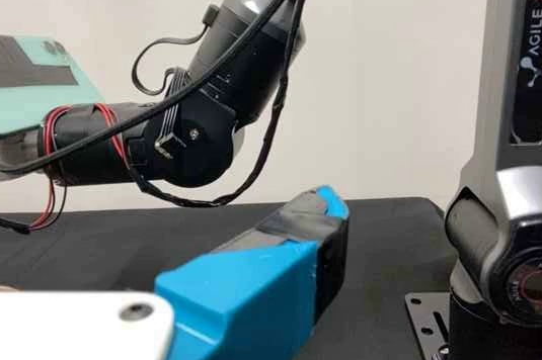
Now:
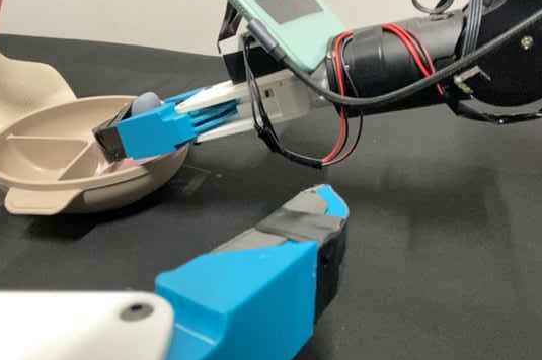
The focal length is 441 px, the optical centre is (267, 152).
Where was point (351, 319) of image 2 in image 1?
out of view
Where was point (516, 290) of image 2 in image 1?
out of view
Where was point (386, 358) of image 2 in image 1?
out of view
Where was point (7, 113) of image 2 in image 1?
out of view
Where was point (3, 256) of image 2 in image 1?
out of view
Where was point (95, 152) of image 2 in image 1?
out of view
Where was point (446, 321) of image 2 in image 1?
out of view
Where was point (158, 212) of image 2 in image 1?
out of view
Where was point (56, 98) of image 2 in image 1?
out of view
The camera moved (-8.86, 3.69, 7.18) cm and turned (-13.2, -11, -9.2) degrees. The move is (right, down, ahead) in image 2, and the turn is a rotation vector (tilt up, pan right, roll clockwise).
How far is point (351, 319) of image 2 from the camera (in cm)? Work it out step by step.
Match in image 1: out of view, so can't triangulate
Depth by eye ~ 26.4 cm
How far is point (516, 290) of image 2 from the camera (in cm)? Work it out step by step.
Match in image 1: out of view, so can't triangulate
Depth by eye ~ 28.1 cm
